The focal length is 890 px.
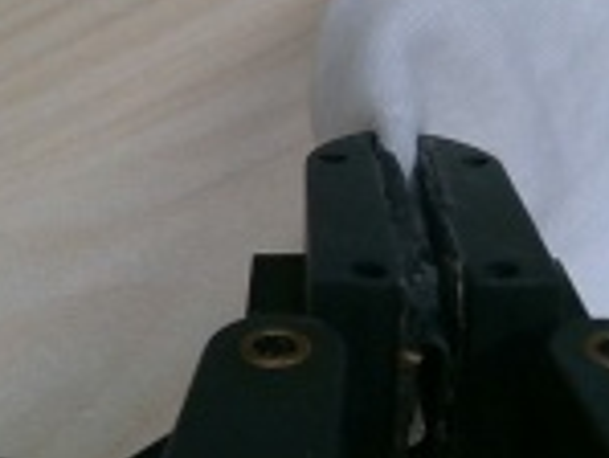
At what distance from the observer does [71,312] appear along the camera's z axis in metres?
0.153

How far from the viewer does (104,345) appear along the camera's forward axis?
15.2 cm

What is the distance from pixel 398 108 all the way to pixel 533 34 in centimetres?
4.2

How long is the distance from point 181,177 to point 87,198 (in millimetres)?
18

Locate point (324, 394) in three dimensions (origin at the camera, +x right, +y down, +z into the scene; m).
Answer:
(0.002, 0.012, 0.067)

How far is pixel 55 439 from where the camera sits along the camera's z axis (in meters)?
0.143

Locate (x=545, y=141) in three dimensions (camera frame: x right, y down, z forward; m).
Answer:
(0.036, -0.013, 0.132)

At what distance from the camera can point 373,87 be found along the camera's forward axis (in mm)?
108

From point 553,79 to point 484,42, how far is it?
20 mm

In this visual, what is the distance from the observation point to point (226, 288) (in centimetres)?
16.0

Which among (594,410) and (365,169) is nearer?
(594,410)

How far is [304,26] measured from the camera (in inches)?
7.49

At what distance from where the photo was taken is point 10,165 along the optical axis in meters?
0.164

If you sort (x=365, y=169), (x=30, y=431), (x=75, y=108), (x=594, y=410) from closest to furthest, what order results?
(x=594, y=410) → (x=365, y=169) → (x=30, y=431) → (x=75, y=108)

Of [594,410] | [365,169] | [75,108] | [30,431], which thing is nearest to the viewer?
[594,410]

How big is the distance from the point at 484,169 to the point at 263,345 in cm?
3.7

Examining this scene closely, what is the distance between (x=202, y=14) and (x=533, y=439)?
0.437 feet

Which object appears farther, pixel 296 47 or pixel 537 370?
pixel 296 47

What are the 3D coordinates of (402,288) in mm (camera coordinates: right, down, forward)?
(9, 5, 80)

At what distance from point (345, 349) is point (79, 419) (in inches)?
3.36

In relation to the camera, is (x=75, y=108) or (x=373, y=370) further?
(x=75, y=108)

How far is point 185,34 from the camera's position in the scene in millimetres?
184

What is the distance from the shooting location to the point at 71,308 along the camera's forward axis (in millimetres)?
153
